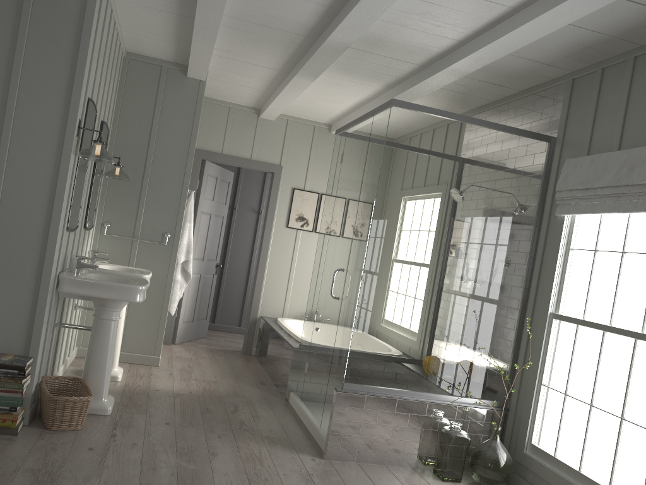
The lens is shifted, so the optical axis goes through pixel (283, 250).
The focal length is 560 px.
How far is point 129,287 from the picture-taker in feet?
11.7

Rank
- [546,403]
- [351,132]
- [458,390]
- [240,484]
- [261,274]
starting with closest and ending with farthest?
[240,484]
[546,403]
[458,390]
[351,132]
[261,274]

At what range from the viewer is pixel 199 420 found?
3.92 metres

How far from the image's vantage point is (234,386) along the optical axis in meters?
4.95

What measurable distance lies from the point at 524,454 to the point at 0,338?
3.32 meters

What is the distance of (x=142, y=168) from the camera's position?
5.09 m

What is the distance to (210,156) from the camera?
6198 millimetres

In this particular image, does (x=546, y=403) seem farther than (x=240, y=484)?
Yes

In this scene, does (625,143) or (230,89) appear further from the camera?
(230,89)

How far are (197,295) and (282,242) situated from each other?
46.9 inches

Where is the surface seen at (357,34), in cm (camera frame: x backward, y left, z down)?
(-348, -46, -135)

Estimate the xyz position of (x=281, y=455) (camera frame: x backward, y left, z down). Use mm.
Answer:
(-3521, 20, 1289)

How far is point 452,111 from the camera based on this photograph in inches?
202

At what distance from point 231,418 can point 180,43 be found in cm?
297

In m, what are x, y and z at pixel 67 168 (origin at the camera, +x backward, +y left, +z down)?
(-3.29, 1.28, -0.48)

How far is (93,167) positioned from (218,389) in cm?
209

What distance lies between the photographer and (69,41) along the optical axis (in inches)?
129

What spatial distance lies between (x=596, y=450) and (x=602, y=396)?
298mm

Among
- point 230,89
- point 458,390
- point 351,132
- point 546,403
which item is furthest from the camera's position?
point 230,89

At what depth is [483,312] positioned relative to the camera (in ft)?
12.5

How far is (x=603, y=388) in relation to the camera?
3.10 meters

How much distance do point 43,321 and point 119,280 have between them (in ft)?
2.51

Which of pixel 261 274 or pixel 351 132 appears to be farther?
pixel 261 274
